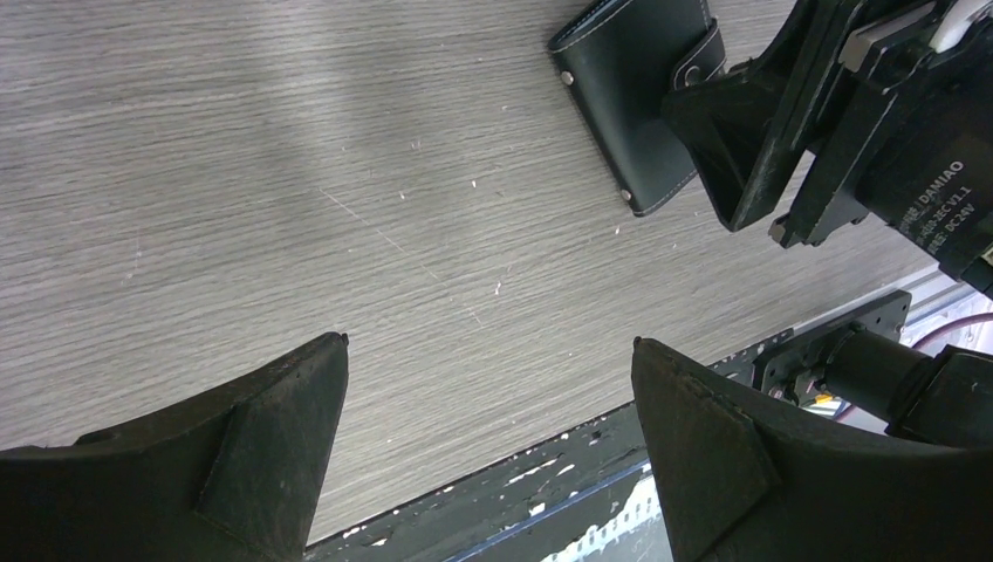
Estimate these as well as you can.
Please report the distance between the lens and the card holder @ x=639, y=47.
234mm.

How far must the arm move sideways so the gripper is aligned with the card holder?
Right by 69mm.

